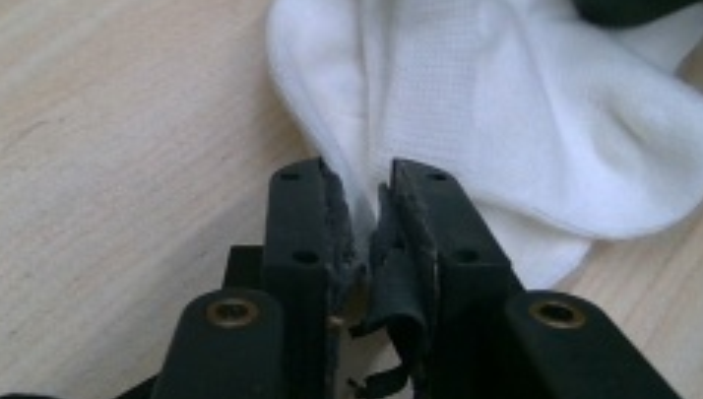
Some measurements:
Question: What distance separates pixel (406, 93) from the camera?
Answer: 10.6cm

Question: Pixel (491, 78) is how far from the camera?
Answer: 11.2cm

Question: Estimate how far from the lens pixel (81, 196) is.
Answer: 11.0cm

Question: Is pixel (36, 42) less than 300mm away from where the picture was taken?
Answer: Yes

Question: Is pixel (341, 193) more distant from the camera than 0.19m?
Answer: No

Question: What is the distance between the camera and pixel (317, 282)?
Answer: 6.9cm

